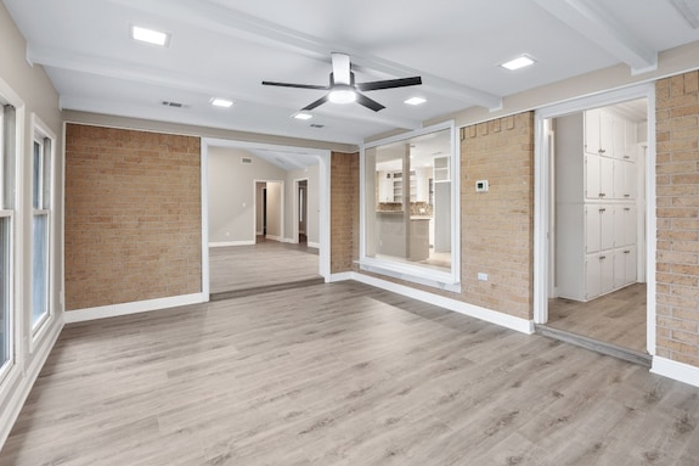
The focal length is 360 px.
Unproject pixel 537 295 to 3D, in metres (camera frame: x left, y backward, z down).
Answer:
(-2.00, -3.82, 0.66)

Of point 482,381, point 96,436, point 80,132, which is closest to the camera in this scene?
point 96,436

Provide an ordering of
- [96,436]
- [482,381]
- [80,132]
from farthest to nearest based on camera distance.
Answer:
[80,132]
[482,381]
[96,436]

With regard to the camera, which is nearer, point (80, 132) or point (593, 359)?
point (593, 359)

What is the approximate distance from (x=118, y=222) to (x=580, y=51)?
5110 mm

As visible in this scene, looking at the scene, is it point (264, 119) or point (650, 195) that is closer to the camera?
point (650, 195)

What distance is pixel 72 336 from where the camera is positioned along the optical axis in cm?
379

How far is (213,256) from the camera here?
920cm

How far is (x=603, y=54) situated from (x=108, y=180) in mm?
5229

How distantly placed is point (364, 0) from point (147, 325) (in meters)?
3.92

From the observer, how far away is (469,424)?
2.21 metres

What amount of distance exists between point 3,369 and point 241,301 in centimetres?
297

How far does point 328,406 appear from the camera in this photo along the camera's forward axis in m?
2.42

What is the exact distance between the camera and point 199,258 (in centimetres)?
506

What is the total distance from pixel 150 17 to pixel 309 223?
9.20 meters

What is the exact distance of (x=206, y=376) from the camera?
9.41ft

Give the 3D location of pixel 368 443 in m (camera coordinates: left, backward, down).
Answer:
(-0.11, -2.04, 1.18)

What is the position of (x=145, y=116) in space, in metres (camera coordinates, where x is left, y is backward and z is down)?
(2.50, -4.46, -1.43)

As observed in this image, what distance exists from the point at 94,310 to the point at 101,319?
13 cm

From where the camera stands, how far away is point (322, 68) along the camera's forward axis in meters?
3.06

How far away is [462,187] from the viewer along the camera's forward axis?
4460mm

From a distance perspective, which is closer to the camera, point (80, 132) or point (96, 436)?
point (96, 436)

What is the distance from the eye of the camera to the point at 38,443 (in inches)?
81.3
